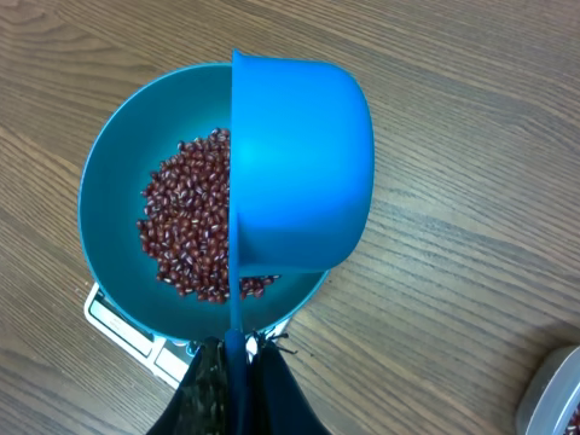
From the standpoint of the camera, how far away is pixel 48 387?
329 mm

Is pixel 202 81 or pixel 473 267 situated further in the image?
pixel 473 267

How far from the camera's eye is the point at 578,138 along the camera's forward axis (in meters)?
0.306

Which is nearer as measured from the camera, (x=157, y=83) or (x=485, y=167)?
(x=157, y=83)

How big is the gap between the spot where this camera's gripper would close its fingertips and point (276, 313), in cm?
14.1

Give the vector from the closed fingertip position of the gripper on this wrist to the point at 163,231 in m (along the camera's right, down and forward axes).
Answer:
(-0.081, -0.024, 0.180)

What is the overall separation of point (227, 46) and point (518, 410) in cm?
36.2

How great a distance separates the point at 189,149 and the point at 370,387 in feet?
0.735

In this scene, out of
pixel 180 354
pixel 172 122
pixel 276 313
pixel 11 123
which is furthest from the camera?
pixel 11 123

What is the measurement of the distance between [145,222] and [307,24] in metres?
0.219

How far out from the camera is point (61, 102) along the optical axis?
1.189 ft

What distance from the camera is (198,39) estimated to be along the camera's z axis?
13.88 inches

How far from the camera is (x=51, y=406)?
0.327m

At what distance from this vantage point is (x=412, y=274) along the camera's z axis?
12.09 inches

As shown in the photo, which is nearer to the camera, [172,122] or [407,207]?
[172,122]

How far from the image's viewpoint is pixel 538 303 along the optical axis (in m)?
0.296

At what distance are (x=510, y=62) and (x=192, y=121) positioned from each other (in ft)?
0.816

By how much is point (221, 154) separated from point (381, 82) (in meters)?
0.147

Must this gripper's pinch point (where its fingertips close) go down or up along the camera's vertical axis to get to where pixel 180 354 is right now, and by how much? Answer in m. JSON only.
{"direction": "down", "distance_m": 0.074}

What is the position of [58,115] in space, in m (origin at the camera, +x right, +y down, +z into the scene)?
(-0.226, -0.100, 0.361)

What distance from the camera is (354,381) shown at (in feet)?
0.993

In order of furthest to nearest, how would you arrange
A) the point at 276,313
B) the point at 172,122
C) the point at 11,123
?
the point at 11,123 → the point at 172,122 → the point at 276,313

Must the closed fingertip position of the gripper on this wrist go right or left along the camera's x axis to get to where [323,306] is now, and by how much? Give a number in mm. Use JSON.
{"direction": "right", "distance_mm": 35}

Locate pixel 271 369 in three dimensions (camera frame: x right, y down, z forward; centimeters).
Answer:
(-0.4, 2.8, 7.3)

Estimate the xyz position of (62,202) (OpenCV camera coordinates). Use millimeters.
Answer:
(-215, -14, 349)

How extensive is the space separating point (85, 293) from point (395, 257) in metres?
0.268

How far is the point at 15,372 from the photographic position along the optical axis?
0.334 metres
